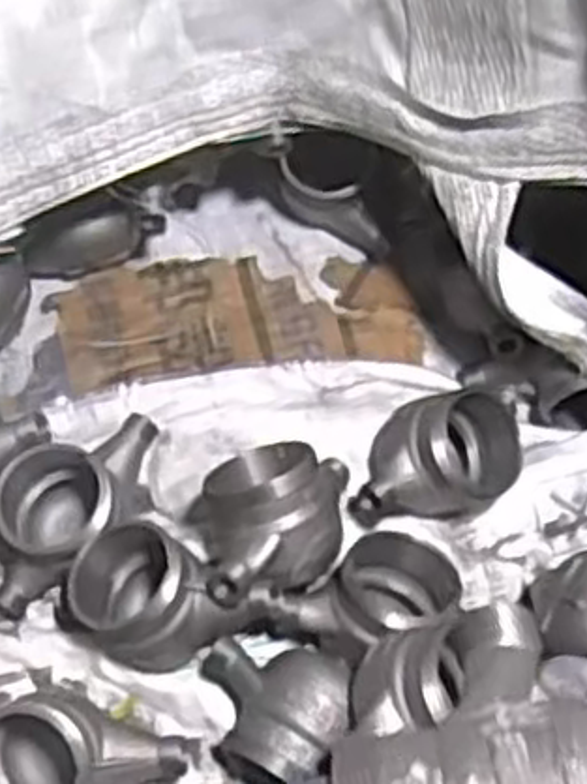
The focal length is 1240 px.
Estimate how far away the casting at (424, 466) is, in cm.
88.2
